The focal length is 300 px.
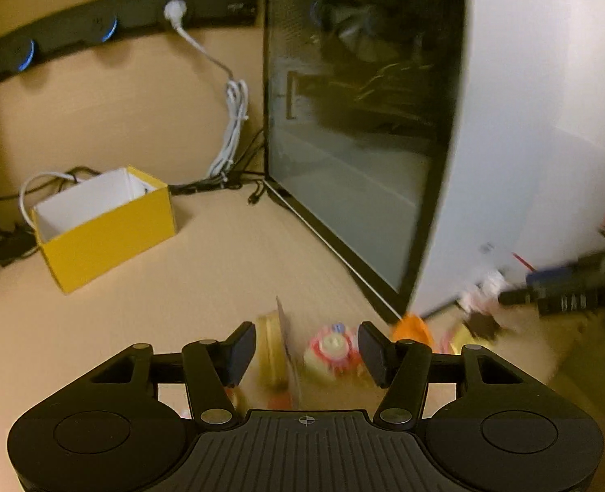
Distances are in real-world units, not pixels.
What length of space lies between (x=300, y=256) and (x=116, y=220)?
0.23 meters

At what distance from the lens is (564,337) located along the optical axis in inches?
10.05

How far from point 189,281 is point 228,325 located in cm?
8.3

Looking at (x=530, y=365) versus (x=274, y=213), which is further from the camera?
(x=274, y=213)

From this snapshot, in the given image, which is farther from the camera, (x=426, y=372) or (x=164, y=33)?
(x=164, y=33)

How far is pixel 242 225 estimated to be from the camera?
445 millimetres

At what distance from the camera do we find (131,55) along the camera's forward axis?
0.37 meters

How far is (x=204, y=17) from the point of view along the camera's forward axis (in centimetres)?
37.1

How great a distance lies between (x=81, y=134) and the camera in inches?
15.94

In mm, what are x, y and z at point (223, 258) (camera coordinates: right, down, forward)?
(-98, 14, 375)

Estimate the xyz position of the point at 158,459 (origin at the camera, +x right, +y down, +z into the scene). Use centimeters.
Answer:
(-2.7, 4.0, 4.3)

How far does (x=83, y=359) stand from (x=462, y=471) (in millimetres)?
312

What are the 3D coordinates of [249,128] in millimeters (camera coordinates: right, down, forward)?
(-94, -208, 518)

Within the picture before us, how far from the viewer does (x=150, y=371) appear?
0.08 meters

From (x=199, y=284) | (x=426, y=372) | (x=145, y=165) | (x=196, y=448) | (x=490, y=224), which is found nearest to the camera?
(x=196, y=448)

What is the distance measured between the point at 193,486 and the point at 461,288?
0.29 meters

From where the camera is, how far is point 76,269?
0.962 feet

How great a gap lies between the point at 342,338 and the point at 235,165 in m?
0.40

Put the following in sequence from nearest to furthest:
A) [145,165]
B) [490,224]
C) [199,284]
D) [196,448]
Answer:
[196,448] < [490,224] < [199,284] < [145,165]

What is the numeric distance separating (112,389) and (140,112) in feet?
1.66

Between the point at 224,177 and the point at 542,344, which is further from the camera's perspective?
the point at 224,177

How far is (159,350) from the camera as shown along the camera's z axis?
249mm

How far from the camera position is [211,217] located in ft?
1.51
